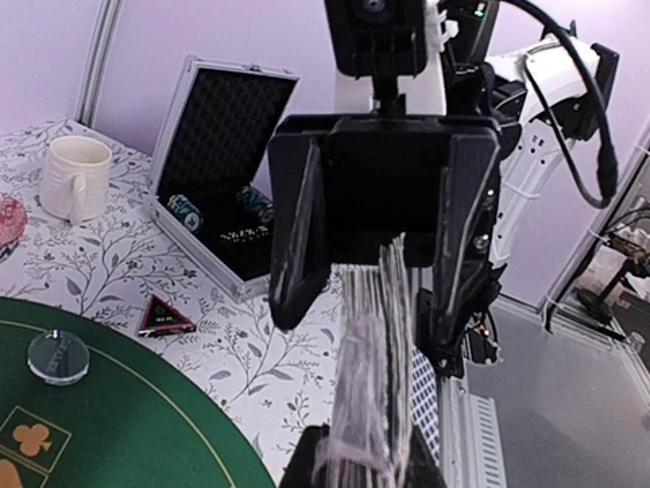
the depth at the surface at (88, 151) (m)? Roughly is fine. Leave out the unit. 0.58
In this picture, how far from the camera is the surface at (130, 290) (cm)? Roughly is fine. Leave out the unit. 50
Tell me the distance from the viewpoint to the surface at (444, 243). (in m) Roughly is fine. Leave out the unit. 0.14
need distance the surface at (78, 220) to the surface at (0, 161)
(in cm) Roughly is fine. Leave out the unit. 22
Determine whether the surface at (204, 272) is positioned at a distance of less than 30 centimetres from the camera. no
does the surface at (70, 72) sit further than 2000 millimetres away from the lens no
